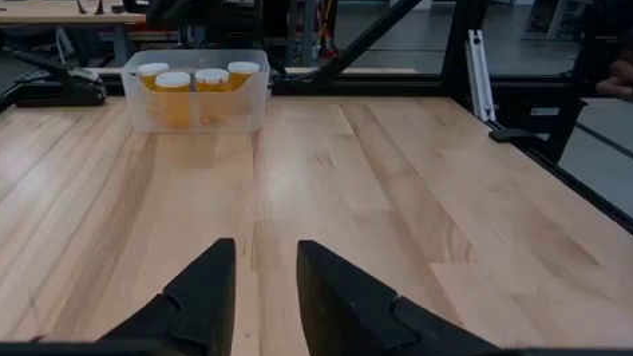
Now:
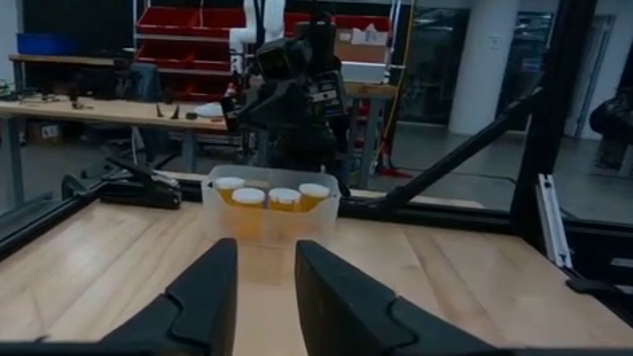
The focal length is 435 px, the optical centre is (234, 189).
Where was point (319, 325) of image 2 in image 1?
on the gripper
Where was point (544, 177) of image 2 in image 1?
[473, 33]
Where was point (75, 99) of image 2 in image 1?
out of view
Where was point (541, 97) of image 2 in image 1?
out of view
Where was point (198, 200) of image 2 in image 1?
[122, 91]
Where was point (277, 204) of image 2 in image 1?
[204, 85]
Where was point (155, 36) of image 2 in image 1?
out of view
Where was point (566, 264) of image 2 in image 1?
[490, 118]
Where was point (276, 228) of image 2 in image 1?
[206, 111]
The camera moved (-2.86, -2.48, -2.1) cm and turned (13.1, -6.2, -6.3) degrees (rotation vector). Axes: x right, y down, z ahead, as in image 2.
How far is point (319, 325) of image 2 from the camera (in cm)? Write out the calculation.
Match in image 1: it moves with the camera, so can't triangulate
Depth ≈ 8.6 cm
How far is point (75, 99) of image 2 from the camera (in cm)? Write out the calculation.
Match in image 1: out of view, so can't triangulate
Depth ≈ 273.3 cm
